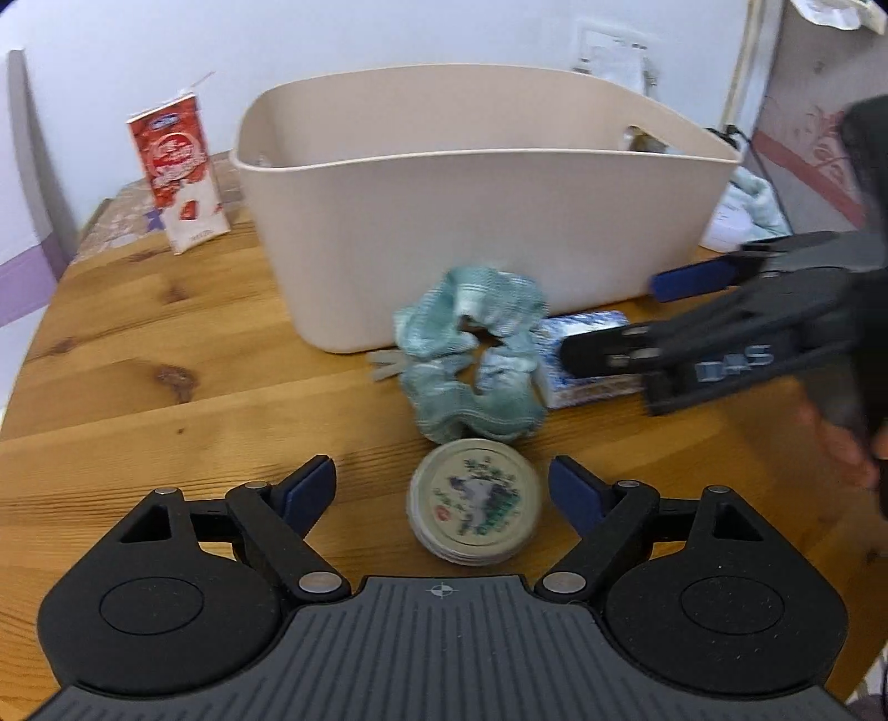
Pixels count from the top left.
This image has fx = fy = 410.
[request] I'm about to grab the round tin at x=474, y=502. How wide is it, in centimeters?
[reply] Roughly 5.3 centimeters.
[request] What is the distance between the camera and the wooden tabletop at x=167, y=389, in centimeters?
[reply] Looks like 20.2 centimeters.
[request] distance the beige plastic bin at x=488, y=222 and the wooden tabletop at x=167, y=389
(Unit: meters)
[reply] They're about 0.197 meters apart.
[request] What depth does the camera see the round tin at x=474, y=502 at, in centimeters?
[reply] I'd say 15.2 centimeters.
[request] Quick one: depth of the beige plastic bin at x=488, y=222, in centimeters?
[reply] Its depth is about 16.0 centimeters.
